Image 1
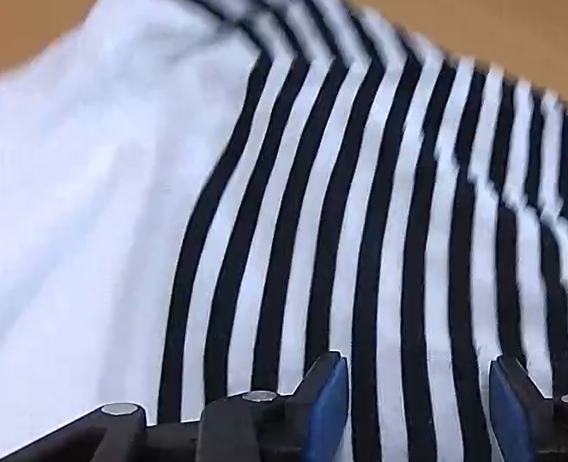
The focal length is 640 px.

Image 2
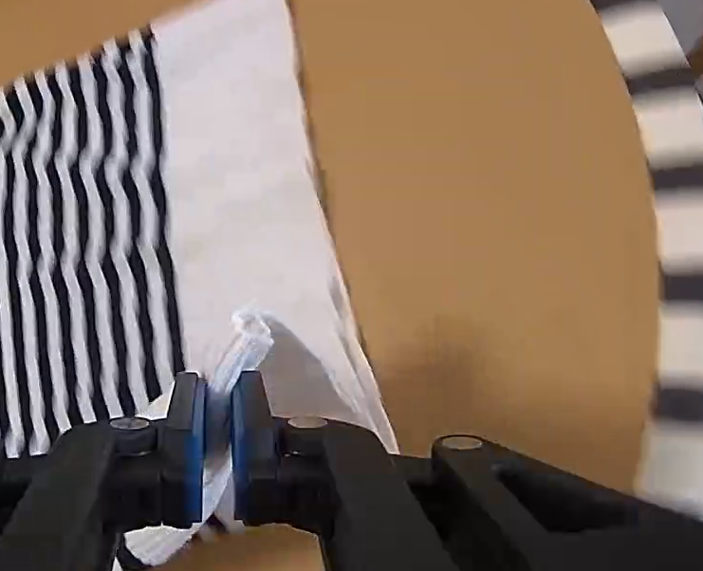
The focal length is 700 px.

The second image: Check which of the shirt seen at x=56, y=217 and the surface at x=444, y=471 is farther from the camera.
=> That would be the shirt seen at x=56, y=217.
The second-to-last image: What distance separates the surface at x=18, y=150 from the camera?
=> Depth: 22.7 centimeters.
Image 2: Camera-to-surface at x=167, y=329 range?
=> Looks like 28.5 centimeters.
